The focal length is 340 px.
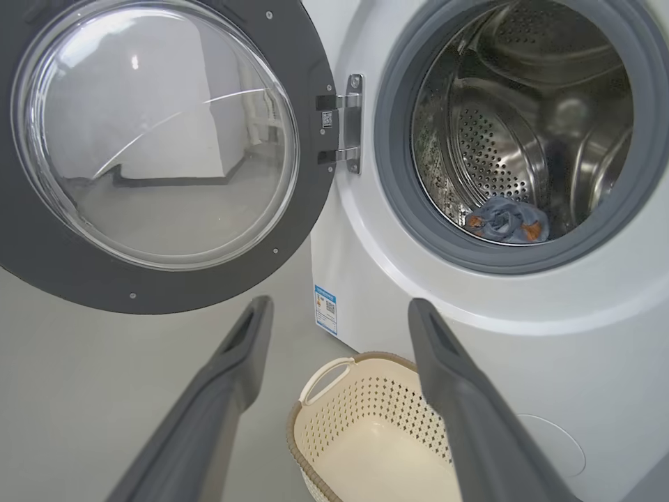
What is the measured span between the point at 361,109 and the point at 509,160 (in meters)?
0.36

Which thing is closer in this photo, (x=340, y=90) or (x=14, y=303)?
(x=340, y=90)

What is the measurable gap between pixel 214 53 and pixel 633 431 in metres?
0.59

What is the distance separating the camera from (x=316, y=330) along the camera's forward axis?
755 mm

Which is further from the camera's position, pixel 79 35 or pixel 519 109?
pixel 519 109

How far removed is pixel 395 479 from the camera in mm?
489

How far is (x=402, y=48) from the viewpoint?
40.2 cm

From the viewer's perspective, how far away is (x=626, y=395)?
1.150 ft

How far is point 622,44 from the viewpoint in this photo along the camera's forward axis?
0.27 meters

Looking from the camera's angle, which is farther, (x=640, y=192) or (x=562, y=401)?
(x=562, y=401)

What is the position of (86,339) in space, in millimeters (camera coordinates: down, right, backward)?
(193, -543, -730)

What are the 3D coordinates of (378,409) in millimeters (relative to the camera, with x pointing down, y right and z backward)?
(253, 70, -546)

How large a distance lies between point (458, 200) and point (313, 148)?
365 mm

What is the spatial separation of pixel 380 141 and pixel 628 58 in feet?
0.90

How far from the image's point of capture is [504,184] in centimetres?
68.4

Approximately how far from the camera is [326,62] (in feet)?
1.39

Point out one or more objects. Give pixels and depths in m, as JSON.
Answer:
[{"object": "steel drum", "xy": [493, 149], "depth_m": 0.671}]

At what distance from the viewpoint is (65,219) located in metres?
0.34
